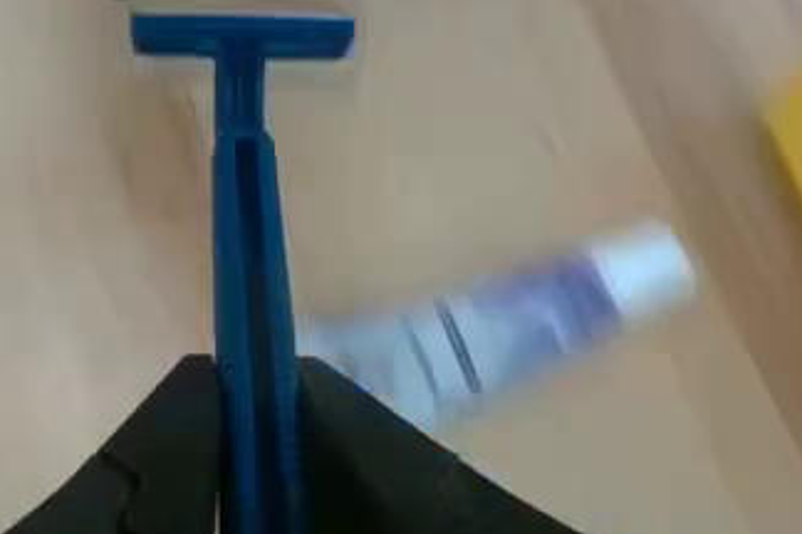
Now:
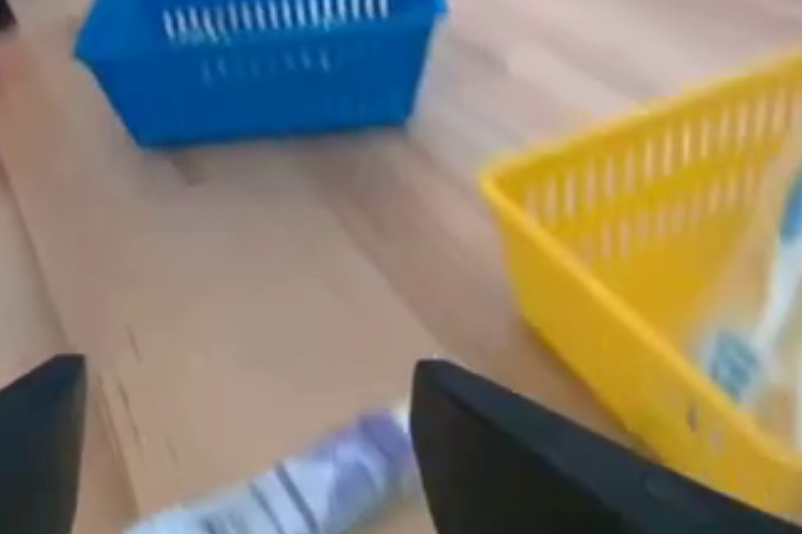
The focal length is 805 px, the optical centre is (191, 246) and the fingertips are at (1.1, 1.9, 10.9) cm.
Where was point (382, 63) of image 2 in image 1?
out of view
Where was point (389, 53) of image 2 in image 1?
out of view
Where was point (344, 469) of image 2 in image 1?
[526, 329]
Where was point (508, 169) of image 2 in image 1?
out of view
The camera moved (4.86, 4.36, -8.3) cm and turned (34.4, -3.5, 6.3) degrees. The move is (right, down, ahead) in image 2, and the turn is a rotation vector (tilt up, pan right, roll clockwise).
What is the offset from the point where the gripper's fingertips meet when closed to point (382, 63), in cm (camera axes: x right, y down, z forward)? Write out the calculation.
Same point in image 1: out of view, so can't triangulate
Estimated depth ≈ 32.2 cm
Right of the camera = (x - centre x) · depth / focal length = (382 - 191) · 32.2 / 805 = 7.6 cm
Down from the camera = (y - centre y) · depth / focal length = (63 - 246) · 32.2 / 805 = -7.3 cm
From the fingertips = (right, down, depth) - fingertips = (7.6, -7.3, 32.2) - (1.1, 1.9, 10.9) = (6.5, -9.2, 21.3) cm
Between the fingers? no
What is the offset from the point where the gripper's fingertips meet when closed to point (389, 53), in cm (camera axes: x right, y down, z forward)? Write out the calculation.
Same point in image 1: out of view, so can't triangulate
Estimated depth ≈ 31.8 cm
Right of the camera = (x - centre x) · depth / focal length = (389 - 191) · 31.8 / 805 = 7.8 cm
Down from the camera = (y - centre y) · depth / focal length = (53 - 246) · 31.8 / 805 = -7.6 cm
From the fingertips = (right, down, depth) - fingertips = (7.8, -7.6, 31.8) - (1.1, 1.9, 10.9) = (6.7, -9.5, 20.9) cm
Between the fingers? no
